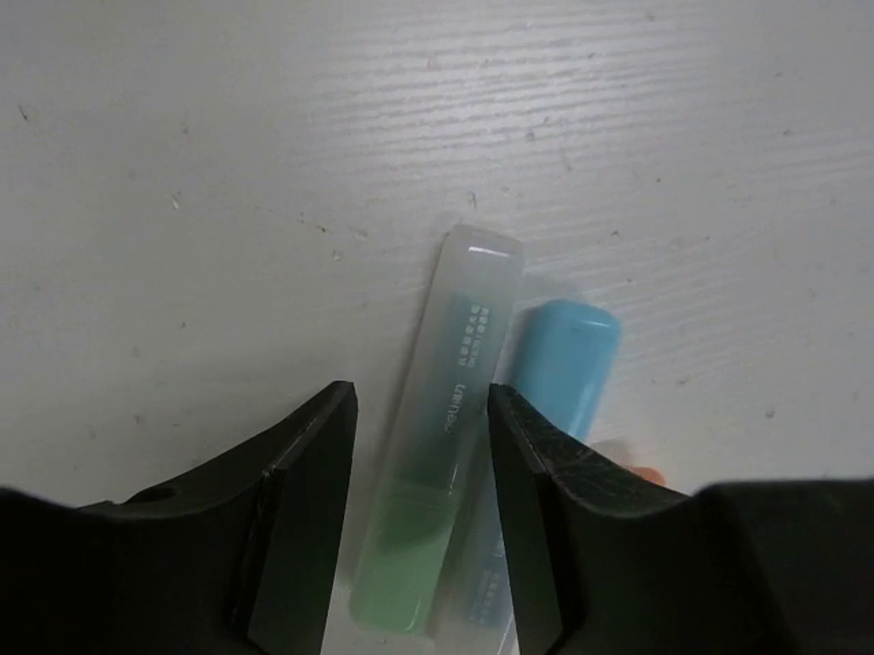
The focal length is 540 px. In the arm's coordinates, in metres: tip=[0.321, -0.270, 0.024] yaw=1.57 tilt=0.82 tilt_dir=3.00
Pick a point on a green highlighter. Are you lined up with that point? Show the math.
Green highlighter: pixel (441, 412)
Going straight down, the gripper lands at: (417, 388)
Gap right in the image: about 0.007 m
Gap up in the image: about -0.007 m
Image right, in the arm's axes = (cos(yaw), sin(yaw)) = (cos(1.57), sin(1.57)) = (0.001, 1.000)
Image up, in the arm's axes = (-sin(yaw), cos(yaw)) = (-1.000, 0.001)
Move = gap right * image right + gap up * image up = 0.007 * (0.001, 1.000) + (-0.007) * (-1.000, 0.001) = (0.007, 0.007) m
Goal = tip + move = (0.321, -0.270) + (0.007, 0.007) = (0.328, -0.263) m
Distance to move = sqrt(0.007^2 + 0.007^2) = 0.010 m
Lined up (within 0.02 m)? 0.010 < 0.02, so yes
